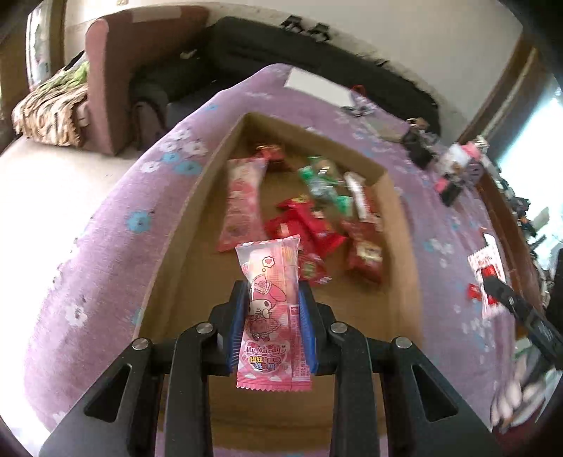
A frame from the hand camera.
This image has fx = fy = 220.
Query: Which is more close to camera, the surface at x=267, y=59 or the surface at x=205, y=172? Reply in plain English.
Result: Going with the surface at x=205, y=172.
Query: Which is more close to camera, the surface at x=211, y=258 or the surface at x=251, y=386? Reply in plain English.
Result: Going with the surface at x=251, y=386.
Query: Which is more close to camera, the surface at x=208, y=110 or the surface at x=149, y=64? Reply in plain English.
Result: Going with the surface at x=208, y=110.
